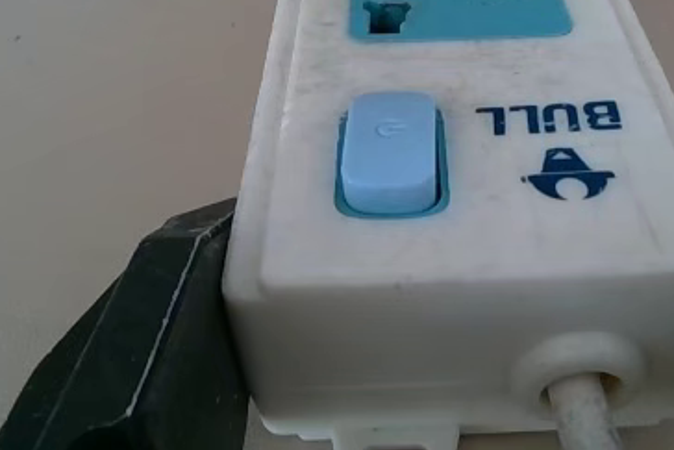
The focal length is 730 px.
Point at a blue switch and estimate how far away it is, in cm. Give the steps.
Location: (391, 126)
Endpoints: (341, 154), (437, 154)
Span in pixels = 437 − 341 = 96 px
Real span ≈ 1.1 cm
Depth = focal length × real span ÷ span in pixels = 730 × 1.1 ÷ 96 = 8.4 cm
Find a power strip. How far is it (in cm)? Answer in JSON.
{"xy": [482, 210], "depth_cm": 7.9}
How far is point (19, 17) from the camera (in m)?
0.188
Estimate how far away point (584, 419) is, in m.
0.077
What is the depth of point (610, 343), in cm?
7.7
